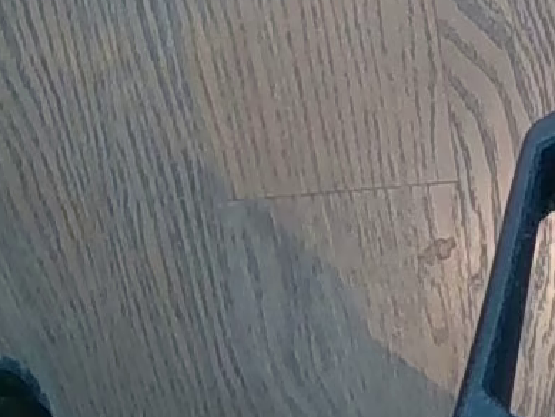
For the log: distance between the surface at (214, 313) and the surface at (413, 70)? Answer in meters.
I get 0.184 m.

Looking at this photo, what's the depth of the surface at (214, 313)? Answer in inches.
Roughly 21.3 in.

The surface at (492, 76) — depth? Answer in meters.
Looks like 0.437 m.

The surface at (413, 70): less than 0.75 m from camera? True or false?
true

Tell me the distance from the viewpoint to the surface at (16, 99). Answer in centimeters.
The depth is 51.0 cm.

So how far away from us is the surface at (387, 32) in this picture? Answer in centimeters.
Somewhere near 44.3 cm.

